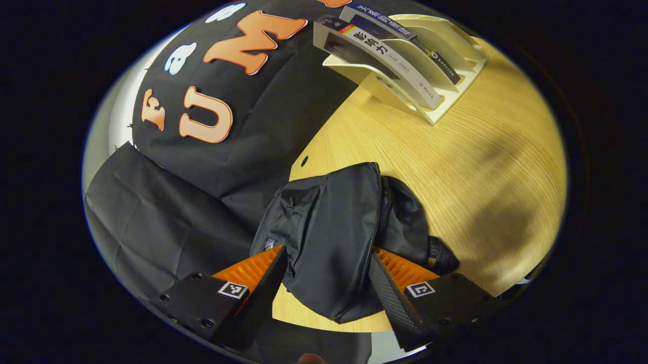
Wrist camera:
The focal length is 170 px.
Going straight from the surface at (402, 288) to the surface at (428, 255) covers 8.6 cm.
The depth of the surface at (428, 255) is 12.9 cm.
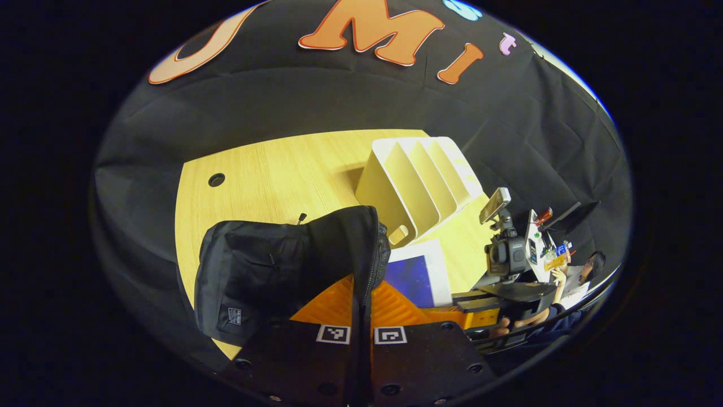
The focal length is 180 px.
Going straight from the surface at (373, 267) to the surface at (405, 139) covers 38.3 cm.
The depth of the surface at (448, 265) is 47.4 cm.
